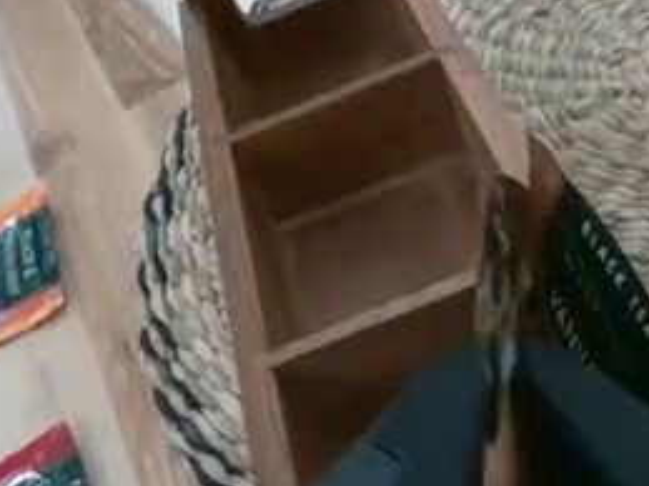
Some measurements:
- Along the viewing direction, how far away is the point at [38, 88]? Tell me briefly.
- Somewhere near 389 millimeters.
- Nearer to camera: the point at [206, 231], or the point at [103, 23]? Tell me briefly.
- The point at [206, 231].
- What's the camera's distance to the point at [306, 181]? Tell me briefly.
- Approximately 243 millimeters.
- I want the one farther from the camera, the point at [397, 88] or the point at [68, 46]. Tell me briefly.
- The point at [68, 46] is further.
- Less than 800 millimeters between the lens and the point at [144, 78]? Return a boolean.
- true
